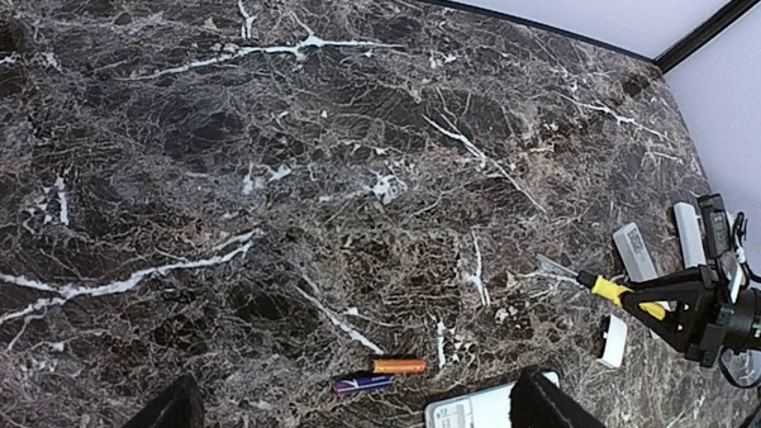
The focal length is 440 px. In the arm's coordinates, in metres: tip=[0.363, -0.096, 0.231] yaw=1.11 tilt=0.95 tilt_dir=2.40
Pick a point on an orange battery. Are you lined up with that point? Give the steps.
Orange battery: pixel (383, 366)
Where the gripper would land if lowered vertically: (245, 380)
Error right in the picture ≈ 0.101 m
Error up in the picture ≈ 0.012 m
Picture right, in the arm's axes = (cos(yaw), sin(yaw)) = (cos(1.11), sin(1.11)) = (0.445, 0.896)
Picture up, in the arm's axes = (-sin(yaw), cos(yaw)) = (-0.896, 0.445)
Move = error right × picture right + error up × picture up = 0.101 × (0.445, 0.896) + 0.012 × (-0.896, 0.445) = (0.034, 0.096) m
Target = tip + move = (0.363, -0.096) + (0.034, 0.096) = (0.397, 0.000) m
Length of the move = √(0.034² + 0.096²) = 0.102 m
Lined up (within 0.02 m)? 0.102 ≥ 0.02, so no
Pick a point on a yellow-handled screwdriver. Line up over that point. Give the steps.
Yellow-handled screwdriver: pixel (617, 290)
Where the gripper would land if lowered vertically: (245, 380)
Error right in the picture ≈ 0.332 m
Error up in the picture ≈ 0.061 m
Picture right, in the arm's axes = (cos(yaw), sin(yaw)) = (cos(1.11), sin(1.11)) = (0.445, 0.896)
Picture up, in the arm's axes = (-sin(yaw), cos(yaw)) = (-0.896, 0.445)
Move = error right × picture right + error up × picture up = 0.332 × (0.445, 0.896) + 0.061 × (-0.896, 0.445) = (0.093, 0.325) m
Target = tip + move = (0.363, -0.096) + (0.093, 0.325) = (0.456, 0.229) m
Length of the move = √(0.093² + 0.325²) = 0.338 m
Already lined up (within 0.02 m)? 0.338 ≥ 0.02, so no
